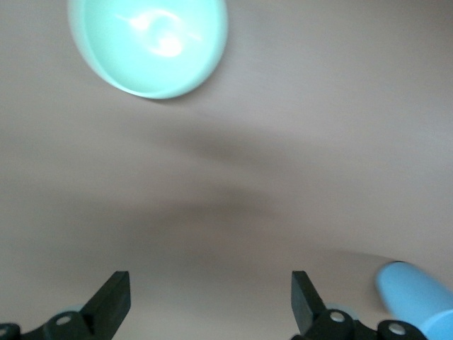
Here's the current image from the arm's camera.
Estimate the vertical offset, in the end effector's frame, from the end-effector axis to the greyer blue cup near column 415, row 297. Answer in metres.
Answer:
down by 0.098 m
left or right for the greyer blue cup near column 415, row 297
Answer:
right
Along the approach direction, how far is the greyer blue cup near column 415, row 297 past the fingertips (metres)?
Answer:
approx. 0.148 m
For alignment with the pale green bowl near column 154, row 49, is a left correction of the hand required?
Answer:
yes
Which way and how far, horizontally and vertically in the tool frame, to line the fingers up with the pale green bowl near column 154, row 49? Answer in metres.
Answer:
left by 0.070 m, then up by 0.184 m
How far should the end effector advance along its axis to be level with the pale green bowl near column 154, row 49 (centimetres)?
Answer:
approx. 14.7 cm
